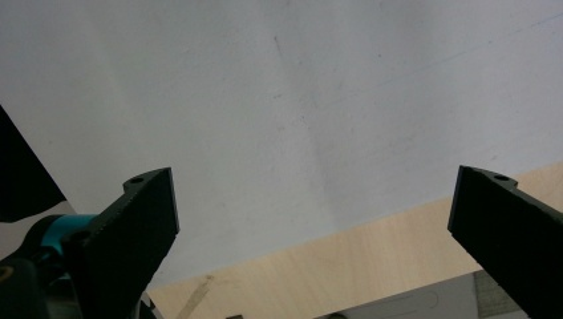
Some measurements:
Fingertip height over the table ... 142 mm
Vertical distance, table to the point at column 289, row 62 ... 0 mm
